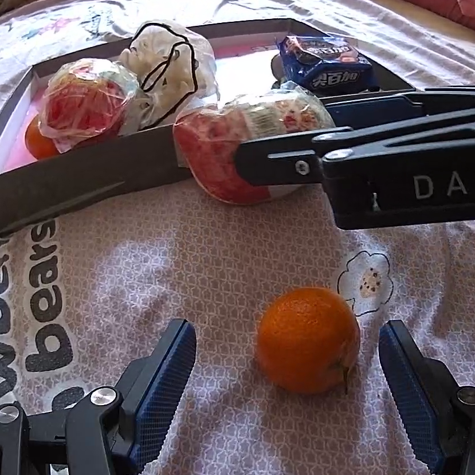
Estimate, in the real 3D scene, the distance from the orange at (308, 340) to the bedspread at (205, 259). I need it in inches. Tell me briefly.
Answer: Approximately 2.6 inches.
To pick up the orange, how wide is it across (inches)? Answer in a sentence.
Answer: I'd estimate 1.4 inches.
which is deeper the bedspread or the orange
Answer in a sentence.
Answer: The bedspread is further away.
